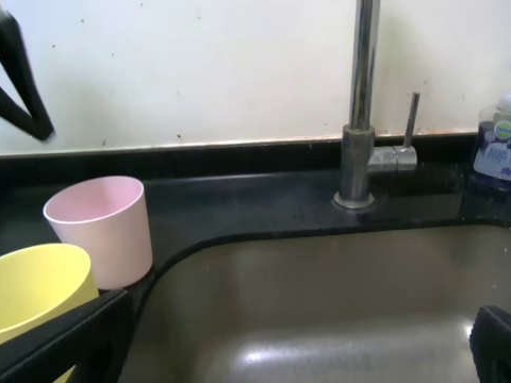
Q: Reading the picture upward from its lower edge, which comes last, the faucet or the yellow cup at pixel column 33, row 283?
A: The faucet
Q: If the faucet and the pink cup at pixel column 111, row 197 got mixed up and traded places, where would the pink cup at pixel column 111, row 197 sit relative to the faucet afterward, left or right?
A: Right
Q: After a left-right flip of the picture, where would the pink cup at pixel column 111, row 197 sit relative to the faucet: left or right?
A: Right
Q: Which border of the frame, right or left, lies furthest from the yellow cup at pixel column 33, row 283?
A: Right
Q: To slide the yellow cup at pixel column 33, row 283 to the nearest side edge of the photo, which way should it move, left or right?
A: Left
